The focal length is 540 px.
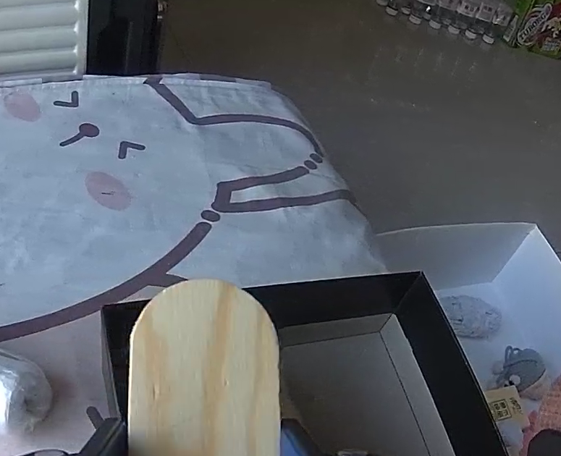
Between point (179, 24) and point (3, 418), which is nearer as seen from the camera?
point (3, 418)

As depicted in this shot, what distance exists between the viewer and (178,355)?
0.456 feet

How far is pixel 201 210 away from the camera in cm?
41.5

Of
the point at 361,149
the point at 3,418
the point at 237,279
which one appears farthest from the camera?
the point at 361,149

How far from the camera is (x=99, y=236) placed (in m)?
0.372

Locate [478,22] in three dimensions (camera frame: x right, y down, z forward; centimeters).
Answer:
(54.8, -56.6, 133.1)

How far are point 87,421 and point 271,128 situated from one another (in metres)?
0.328

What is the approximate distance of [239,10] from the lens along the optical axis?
43.45 inches

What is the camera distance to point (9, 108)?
440 millimetres

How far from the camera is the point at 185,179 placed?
1.427ft

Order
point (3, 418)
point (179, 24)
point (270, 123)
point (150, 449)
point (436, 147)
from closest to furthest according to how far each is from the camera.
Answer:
point (150, 449) < point (3, 418) < point (270, 123) < point (436, 147) < point (179, 24)

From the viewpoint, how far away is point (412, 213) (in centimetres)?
76.4

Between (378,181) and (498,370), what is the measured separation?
1.081 ft

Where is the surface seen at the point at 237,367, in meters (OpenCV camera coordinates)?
(-0.011, 0.037, 0.142)

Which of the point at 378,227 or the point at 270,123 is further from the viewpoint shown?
the point at 378,227

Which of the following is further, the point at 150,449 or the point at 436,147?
the point at 436,147

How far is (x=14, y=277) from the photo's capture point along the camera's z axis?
0.330 meters

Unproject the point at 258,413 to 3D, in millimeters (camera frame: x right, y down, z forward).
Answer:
(-5, 49, 138)

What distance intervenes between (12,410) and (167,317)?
15.7 centimetres

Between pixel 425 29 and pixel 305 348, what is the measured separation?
1198 mm

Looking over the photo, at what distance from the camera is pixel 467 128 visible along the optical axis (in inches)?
39.24

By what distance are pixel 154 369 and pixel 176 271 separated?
9.24 inches

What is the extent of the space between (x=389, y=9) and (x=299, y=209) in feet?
3.498
